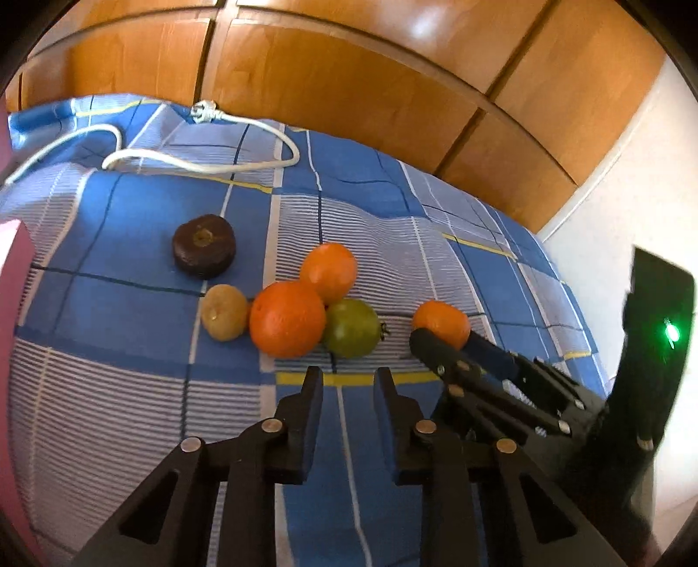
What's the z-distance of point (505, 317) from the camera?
It's about 23.8 cm away.

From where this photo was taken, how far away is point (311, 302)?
It's 12.5 cm away.

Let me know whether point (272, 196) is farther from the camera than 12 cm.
Yes.

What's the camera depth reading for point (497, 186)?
Point (497, 186) sits about 42.0 cm away.

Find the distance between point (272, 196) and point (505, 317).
24.5 cm

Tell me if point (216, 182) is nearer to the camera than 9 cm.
No.

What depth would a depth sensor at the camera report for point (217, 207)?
Maybe 16.8 cm.

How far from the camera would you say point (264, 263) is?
16.5 cm, roughly.

